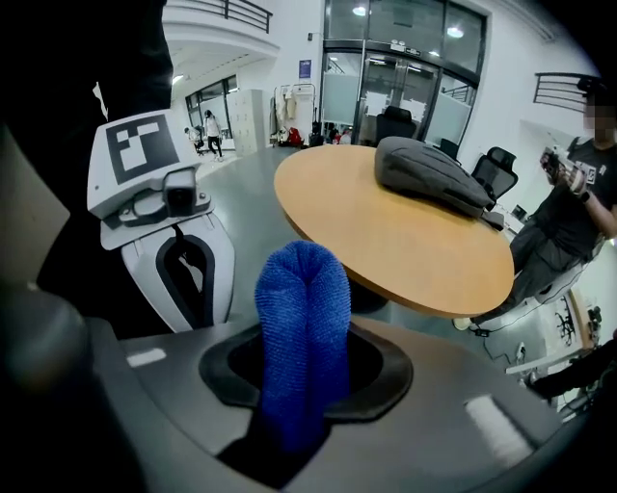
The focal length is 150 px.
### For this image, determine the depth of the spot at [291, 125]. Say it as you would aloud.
ten feet

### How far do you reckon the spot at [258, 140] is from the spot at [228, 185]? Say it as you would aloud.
seven feet

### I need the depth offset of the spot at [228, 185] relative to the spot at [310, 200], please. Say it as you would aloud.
six feet

